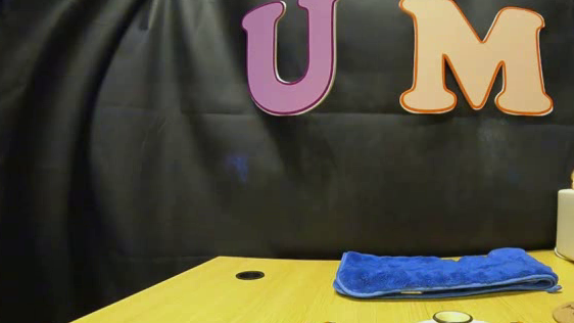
### which one closer to camera, pixel <396, 308> or pixel <546, 155>? Answer in JSON.
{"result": "pixel <396, 308>"}

### which one closer to camera, pixel <489, 300> or pixel <241, 77>? Answer in JSON.
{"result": "pixel <489, 300>"}

### Camera-to-pixel <326, 152> range in mm? Answer in JSON.
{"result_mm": 643}

### the camera and pixel <311, 141> more than 1500 mm apart? Answer in JSON.
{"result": false}

